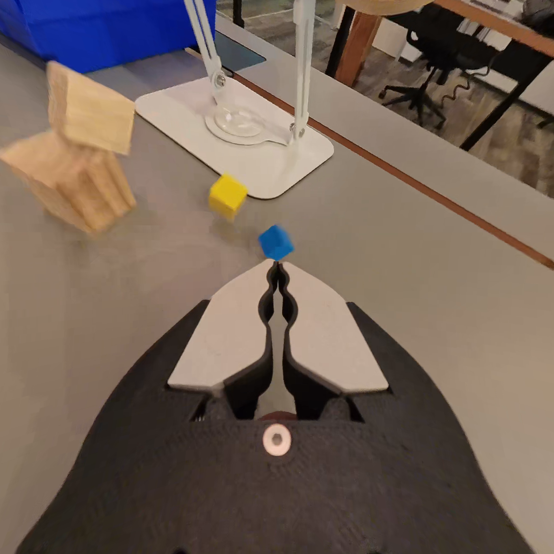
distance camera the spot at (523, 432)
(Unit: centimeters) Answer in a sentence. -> The distance between the lens and the spot at (523, 432) is 18.5 cm.
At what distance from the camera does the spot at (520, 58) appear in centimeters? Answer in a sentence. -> The camera sees the spot at (520, 58) at a depth of 95.7 cm.
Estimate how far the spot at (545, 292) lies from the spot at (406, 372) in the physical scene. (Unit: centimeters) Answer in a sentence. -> A string stretched from the spot at (406, 372) to the spot at (545, 292) would measure 33.4 cm.
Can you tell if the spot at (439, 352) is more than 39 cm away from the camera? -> No.
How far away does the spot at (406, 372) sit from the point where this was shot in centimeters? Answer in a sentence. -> From the viewpoint of this photo, the spot at (406, 372) is 6.9 cm away.
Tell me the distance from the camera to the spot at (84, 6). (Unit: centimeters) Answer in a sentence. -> The spot at (84, 6) lies at roughly 26.1 cm from the camera.
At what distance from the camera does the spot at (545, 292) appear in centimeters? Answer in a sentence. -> The distance between the camera and the spot at (545, 292) comes out to 26.6 cm.
